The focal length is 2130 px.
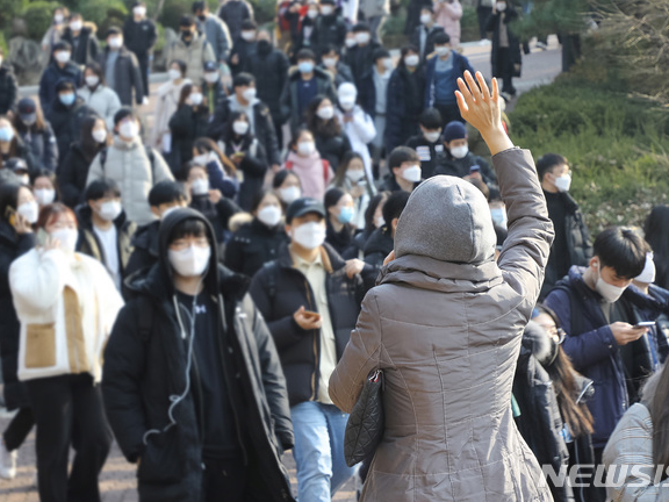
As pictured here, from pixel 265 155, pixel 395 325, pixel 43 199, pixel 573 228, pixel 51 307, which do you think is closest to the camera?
pixel 395 325

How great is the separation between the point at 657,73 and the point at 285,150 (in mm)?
9385

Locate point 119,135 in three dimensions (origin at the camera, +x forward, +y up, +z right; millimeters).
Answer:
(20679, 1123, -2094)

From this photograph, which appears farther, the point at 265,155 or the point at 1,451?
the point at 265,155

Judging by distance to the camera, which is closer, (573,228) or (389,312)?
(389,312)

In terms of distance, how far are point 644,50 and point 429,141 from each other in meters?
6.29

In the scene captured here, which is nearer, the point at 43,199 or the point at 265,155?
the point at 43,199

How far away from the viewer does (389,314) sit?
242 inches

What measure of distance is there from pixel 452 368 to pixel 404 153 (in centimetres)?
1015

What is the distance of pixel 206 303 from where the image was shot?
10.2 meters

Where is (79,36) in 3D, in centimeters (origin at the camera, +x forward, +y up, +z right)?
(3831, 386, -459)

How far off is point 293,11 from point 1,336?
27.6 m

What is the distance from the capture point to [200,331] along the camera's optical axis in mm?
9961

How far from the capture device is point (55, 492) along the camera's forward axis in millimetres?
12768

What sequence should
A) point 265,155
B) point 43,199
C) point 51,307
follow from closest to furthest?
point 51,307
point 43,199
point 265,155

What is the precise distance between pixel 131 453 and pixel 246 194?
14.7 meters

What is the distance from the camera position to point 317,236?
12342 mm

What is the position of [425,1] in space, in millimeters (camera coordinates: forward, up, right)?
(37121, 4349, 1592)

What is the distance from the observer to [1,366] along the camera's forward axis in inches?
635

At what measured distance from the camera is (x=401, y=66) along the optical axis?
2803 centimetres

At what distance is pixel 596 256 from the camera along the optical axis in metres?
10.9

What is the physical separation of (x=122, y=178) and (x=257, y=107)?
6.41 metres

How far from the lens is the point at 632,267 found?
10.6 m
